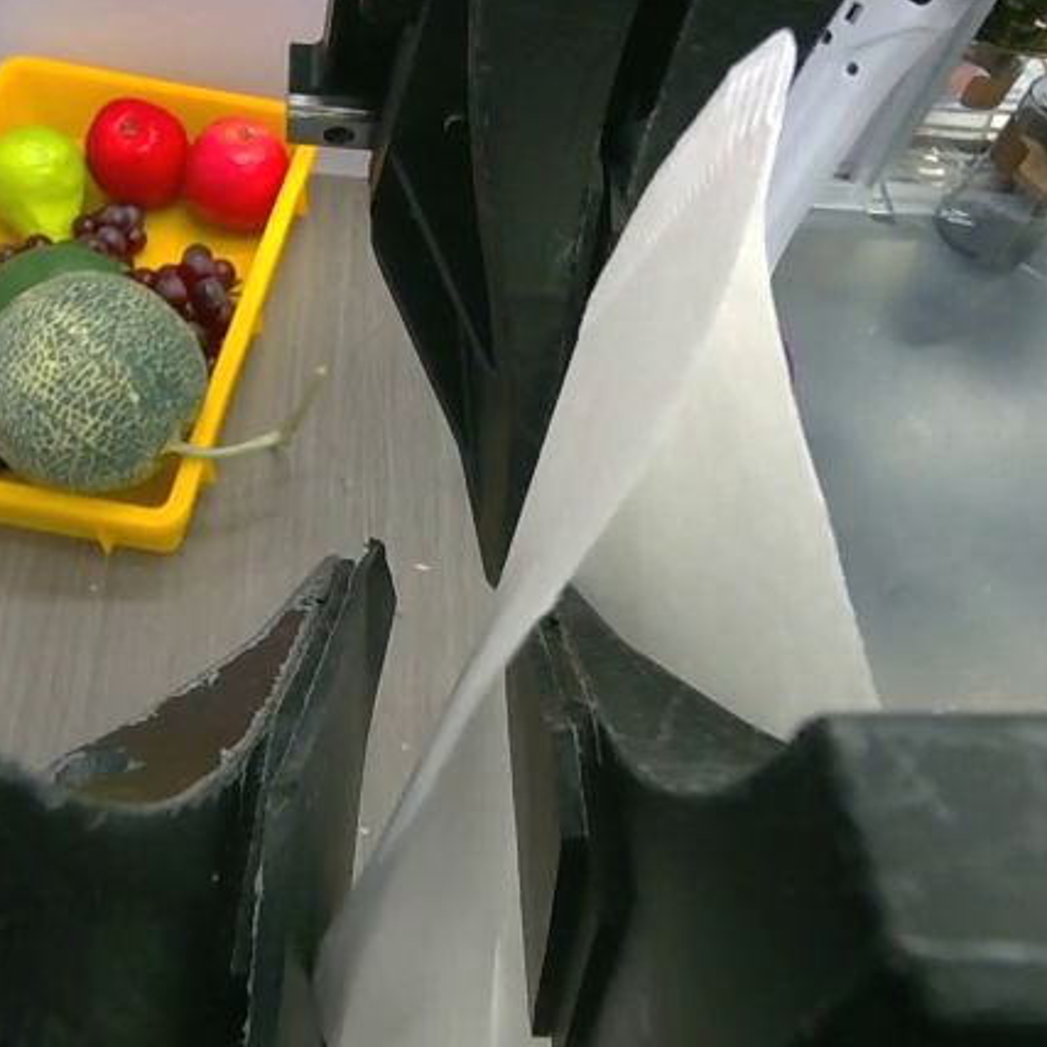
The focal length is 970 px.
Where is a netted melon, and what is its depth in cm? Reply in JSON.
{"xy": [87, 373], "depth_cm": 47.2}
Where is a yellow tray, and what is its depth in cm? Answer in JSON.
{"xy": [60, 96], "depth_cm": 72.8}
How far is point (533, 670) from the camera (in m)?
0.10
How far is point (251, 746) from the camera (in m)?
0.08
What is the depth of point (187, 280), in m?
0.61
